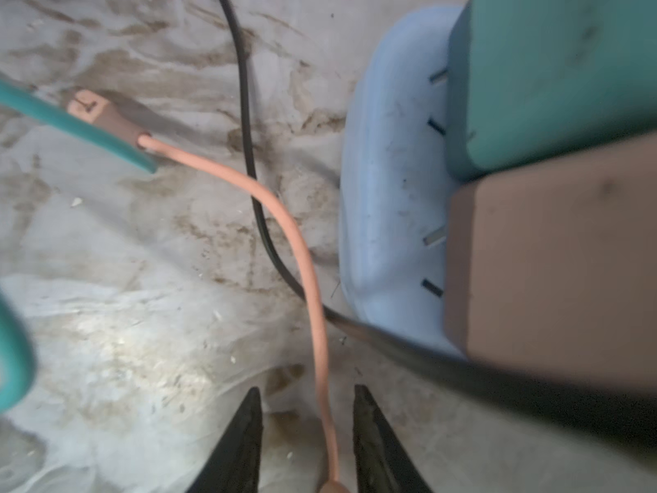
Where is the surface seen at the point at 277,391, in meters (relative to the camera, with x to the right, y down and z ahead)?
(-0.019, 0.050, 0.102)

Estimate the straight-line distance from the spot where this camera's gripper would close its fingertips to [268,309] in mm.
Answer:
33

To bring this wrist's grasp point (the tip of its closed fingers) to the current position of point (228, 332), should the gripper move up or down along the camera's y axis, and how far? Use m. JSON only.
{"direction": "up", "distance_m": 0.021}

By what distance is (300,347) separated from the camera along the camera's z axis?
10.3cm

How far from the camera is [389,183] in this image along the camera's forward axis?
0.077m

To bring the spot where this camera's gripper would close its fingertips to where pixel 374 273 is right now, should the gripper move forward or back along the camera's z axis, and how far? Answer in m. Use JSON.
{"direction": "back", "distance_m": 0.018}

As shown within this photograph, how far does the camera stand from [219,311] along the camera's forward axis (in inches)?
3.88

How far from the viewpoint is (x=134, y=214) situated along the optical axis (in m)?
0.094

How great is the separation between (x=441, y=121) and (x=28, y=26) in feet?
0.459

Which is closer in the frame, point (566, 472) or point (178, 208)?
point (178, 208)

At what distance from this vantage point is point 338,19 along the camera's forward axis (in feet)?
0.344

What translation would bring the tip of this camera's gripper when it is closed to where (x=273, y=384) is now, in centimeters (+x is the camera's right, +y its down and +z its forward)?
(-1.4, -0.2, 0.7)

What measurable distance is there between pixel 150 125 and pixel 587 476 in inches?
8.48

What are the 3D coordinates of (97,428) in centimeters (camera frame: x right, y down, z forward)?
(-8.2, 6.0, 9.2)

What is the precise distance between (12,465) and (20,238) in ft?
0.240

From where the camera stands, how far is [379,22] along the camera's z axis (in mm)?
107

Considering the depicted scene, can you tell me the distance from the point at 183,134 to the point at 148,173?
0.060 ft

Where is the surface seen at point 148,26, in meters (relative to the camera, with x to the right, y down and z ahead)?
(-0.065, -0.073, 0.094)

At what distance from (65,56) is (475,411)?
195 mm

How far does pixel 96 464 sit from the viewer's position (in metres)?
0.092

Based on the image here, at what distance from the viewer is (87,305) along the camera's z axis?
91 mm

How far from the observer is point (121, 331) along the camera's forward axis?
0.306 feet

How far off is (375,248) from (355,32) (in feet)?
0.268

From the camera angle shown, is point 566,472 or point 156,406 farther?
point 566,472
